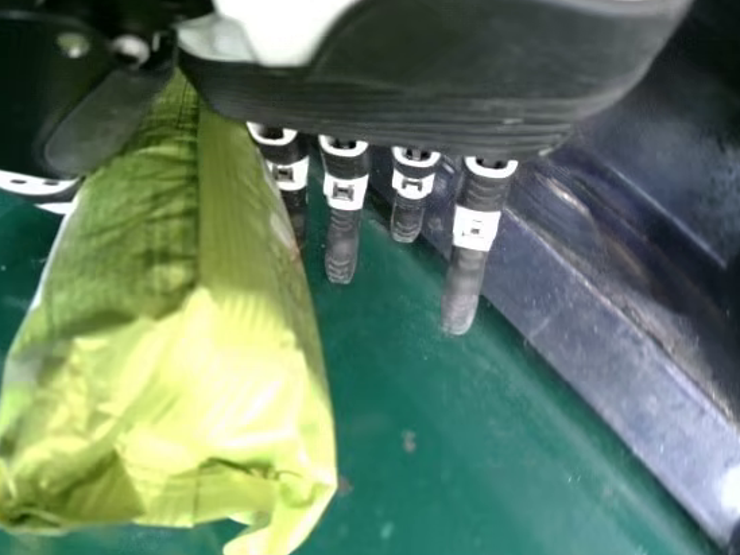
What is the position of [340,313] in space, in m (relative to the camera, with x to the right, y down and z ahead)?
(-0.012, 0.014, 0.194)

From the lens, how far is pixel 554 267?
0.214 m

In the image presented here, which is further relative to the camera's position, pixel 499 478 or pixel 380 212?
pixel 380 212

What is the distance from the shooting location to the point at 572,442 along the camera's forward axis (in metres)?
0.199

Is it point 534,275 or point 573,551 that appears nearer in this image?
point 573,551

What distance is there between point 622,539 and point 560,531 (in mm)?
35

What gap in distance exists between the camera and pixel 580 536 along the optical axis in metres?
0.153

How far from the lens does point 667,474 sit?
0.180 m

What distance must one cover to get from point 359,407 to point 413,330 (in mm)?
59

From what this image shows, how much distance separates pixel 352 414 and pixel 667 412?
5.28 inches

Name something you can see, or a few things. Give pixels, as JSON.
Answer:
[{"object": "biscuit", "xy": [179, 356]}]

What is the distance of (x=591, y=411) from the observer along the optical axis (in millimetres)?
208

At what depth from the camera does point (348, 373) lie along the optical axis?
16.9cm

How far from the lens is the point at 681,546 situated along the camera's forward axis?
166mm

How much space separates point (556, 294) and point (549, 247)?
0.85 inches

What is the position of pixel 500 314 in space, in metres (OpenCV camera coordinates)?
(0.064, 0.019, 0.238)

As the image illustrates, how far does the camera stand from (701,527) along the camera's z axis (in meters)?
0.168
